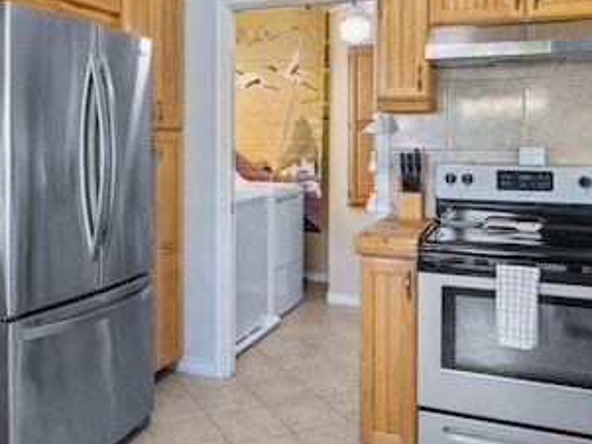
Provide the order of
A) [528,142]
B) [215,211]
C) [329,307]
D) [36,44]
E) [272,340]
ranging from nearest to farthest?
[36,44] → [528,142] → [215,211] → [272,340] → [329,307]

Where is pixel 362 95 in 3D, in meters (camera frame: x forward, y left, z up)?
(5.08, -0.52, 1.02)

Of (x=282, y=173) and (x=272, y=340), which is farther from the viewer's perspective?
(x=282, y=173)

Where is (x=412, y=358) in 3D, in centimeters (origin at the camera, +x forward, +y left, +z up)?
(262, -44, -52)

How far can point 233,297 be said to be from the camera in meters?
3.61

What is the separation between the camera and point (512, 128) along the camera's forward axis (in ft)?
9.71

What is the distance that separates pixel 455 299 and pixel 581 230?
611 millimetres

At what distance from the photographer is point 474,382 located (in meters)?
2.51

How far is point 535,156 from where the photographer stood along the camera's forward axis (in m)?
2.91

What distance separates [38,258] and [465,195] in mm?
1826

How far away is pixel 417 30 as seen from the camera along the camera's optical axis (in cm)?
273

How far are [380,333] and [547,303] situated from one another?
2.03ft

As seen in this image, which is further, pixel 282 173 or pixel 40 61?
pixel 282 173

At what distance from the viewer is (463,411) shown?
2.54m

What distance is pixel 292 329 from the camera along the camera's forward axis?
180 inches

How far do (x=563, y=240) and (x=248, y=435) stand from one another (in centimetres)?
155

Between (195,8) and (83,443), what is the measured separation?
87.9 inches

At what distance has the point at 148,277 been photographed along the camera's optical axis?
2876 millimetres

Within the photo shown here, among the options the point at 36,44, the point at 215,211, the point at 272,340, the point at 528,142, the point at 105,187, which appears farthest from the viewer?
the point at 272,340

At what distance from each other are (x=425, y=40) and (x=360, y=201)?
2.49 meters

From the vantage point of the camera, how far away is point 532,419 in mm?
2470

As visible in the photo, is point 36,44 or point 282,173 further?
point 282,173

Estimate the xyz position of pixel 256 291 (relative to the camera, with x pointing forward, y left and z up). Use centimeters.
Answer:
(442, 28, -46)
